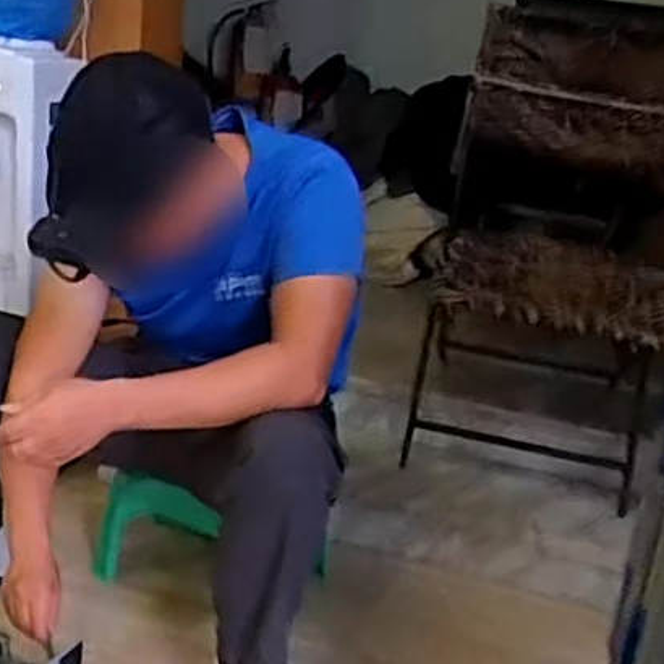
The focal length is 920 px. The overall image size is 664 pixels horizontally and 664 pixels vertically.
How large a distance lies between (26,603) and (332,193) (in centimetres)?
66.3

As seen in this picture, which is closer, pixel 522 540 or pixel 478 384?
pixel 522 540

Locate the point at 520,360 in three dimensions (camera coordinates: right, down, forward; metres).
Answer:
(0.404, 0.062, 1.970)

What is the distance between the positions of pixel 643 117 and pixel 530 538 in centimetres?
71.9

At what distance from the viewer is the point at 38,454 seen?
0.989m

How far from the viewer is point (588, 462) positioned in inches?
64.88

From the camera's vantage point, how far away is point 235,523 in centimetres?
107.9

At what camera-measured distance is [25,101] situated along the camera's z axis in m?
1.507

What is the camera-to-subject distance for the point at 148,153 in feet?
3.465

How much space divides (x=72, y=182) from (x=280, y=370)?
0.319 meters

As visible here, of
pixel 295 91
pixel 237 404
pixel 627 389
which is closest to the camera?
pixel 237 404

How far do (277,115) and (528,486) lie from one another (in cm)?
150.0

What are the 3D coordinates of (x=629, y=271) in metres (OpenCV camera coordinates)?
(0.491, -0.098, 1.537)

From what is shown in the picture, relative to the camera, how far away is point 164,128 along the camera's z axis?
1.038 metres

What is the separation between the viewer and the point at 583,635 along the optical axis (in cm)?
140.5

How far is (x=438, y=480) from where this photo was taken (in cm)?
172.9

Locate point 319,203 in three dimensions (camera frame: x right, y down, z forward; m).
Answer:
(-0.015, -0.154, 1.125)

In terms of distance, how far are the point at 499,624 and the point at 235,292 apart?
2.376ft

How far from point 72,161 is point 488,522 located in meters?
0.988

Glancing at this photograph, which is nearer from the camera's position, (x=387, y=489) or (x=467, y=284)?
(x=467, y=284)

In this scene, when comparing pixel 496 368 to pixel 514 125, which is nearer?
pixel 514 125

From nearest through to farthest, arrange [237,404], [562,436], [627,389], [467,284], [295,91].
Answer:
[237,404] → [467,284] → [562,436] → [627,389] → [295,91]

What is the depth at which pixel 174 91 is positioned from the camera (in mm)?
1012
